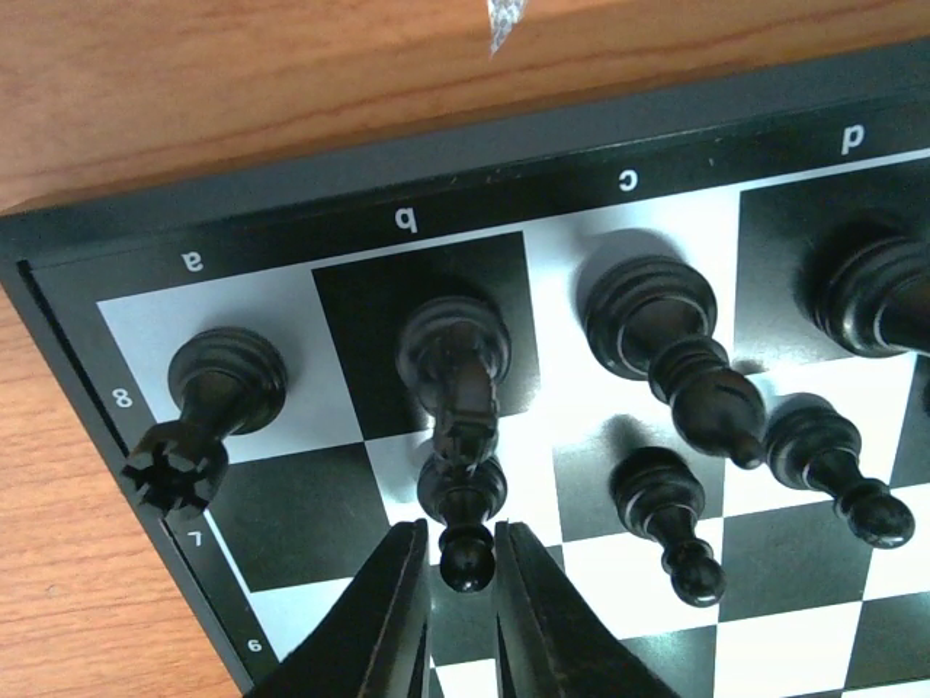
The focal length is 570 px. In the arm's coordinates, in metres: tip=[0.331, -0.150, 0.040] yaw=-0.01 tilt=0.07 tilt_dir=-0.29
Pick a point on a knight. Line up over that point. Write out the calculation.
Knight: at (458, 364)
Spot straight below the gripper: (463, 556)
Gap right in the picture ≈ -0.001 m
Gap up in the picture ≈ 0.042 m
Picture right, in the arm's axes = (cos(yaw), sin(yaw)) = (cos(-0.01), sin(-0.01)) = (1.000, -0.010)
Picture up, in the arm's axes = (-sin(yaw), cos(yaw)) = (0.010, 1.000)
Move = gap right × picture right + gap up × picture up = -0.001 × (1.000, -0.010) + 0.042 × (0.010, 1.000) = (-0.001, 0.042) m
New position = tip + move = (0.331, -0.150) + (-0.001, 0.042) = (0.330, -0.108) m
Distance to move = √((-0.001)² + 0.042²) = 0.042 m
Already lined up (within 0.02 m)? 0.042 ≥ 0.02, so no
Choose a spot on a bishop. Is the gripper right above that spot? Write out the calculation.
Bishop: at (669, 333)
Spot straight below the gripper: (463, 556)
Gap right in the picture ≈ 0.027 m
Gap up in the picture ≈ 0.041 m
Picture right, in the arm's axes = (cos(yaw), sin(yaw)) = (cos(-0.01), sin(-0.01)) = (1.000, -0.010)
Picture up, in the arm's axes = (-sin(yaw), cos(yaw)) = (0.010, 1.000)
Move = gap right × picture right + gap up × picture up = 0.027 × (1.000, -0.010) + 0.041 × (0.010, 1.000) = (0.027, 0.041) m
New position = tip + move = (0.331, -0.150) + (0.027, 0.041) = (0.358, -0.109) m
Distance to move = √(0.027² + 0.041²) = 0.049 m
Lined up (within 0.02 m)? 0.049 ≥ 0.02, so no
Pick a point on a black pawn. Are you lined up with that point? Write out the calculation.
Black pawn: at (465, 509)
Spot straight below the gripper: (463, 556)
Gap right in the picture ≈ 0.000 m
Gap up in the picture ≈ 0.010 m
Picture right, in the arm's axes = (cos(yaw), sin(yaw)) = (cos(-0.01), sin(-0.01)) = (1.000, -0.010)
Picture up, in the arm's axes = (-sin(yaw), cos(yaw)) = (0.010, 1.000)
Move = gap right × picture right + gap up × picture up = 0.000 × (1.000, -0.010) + 0.010 × (0.010, 1.000) = (0.000, 0.010) m
New position = tip + move = (0.331, -0.150) + (0.000, 0.010) = (0.331, -0.140) m
Distance to move = √(0.000² + 0.010²) = 0.010 m
Lined up (within 0.02 m)? 0.010 < 0.02, so yes
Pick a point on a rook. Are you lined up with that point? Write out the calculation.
Rook: at (218, 386)
Spot straight below the gripper: (463, 556)
Gap right in the picture ≈ -0.034 m
Gap up in the picture ≈ 0.035 m
Picture right, in the arm's axes = (cos(yaw), sin(yaw)) = (cos(-0.01), sin(-0.01)) = (1.000, -0.010)
Picture up, in the arm's axes = (-sin(yaw), cos(yaw)) = (0.010, 1.000)
Move = gap right × picture right + gap up × picture up = -0.034 × (1.000, -0.010) + 0.035 × (0.010, 1.000) = (-0.034, 0.035) m
New position = tip + move = (0.331, -0.150) + (-0.034, 0.035) = (0.297, -0.115) m
Distance to move = √((-0.034)² + 0.035²) = 0.049 m
Lined up (within 0.02 m)? 0.049 ≥ 0.02, so no
